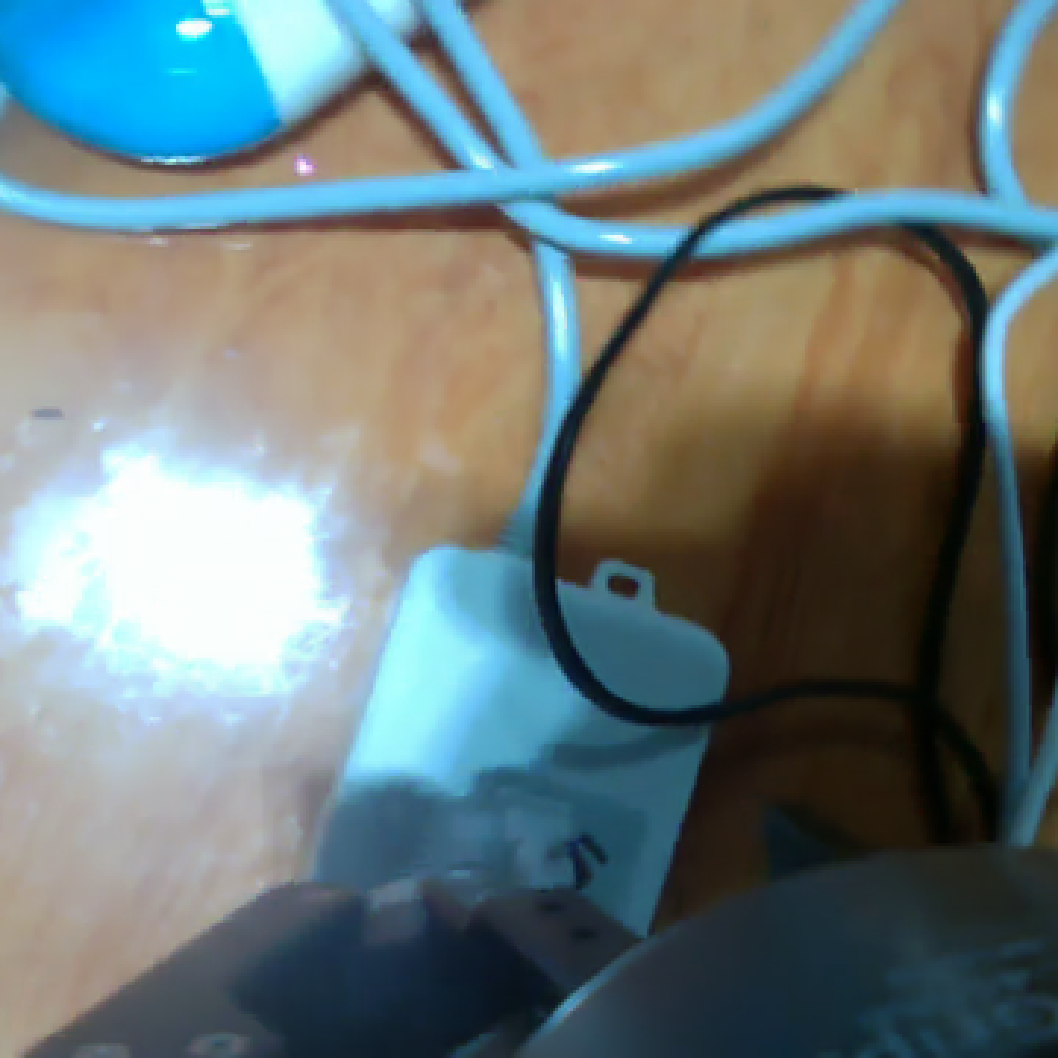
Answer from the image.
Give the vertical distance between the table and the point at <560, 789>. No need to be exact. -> 3 centimeters
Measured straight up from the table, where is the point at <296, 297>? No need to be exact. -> 0 centimeters
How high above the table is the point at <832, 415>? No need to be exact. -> 0 centimeters
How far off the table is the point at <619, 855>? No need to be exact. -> 3 centimeters
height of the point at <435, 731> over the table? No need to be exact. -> 3 centimeters
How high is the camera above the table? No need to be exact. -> 30 centimeters
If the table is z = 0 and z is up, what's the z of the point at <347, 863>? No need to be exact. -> 3 centimeters
